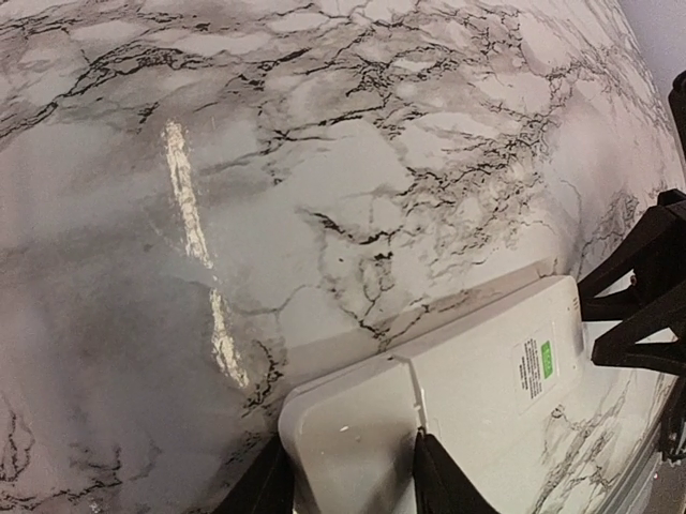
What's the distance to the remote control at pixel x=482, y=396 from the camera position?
Depth: 10.8 cm.
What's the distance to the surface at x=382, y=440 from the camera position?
Depth: 8.8 cm.
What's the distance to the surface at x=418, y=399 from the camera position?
Depth: 9.6 cm.
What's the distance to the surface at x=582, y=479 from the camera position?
Depth: 17.3 cm.
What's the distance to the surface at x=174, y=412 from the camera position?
Depth: 8.4 cm.
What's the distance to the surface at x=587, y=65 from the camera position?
Depth: 22.0 cm.
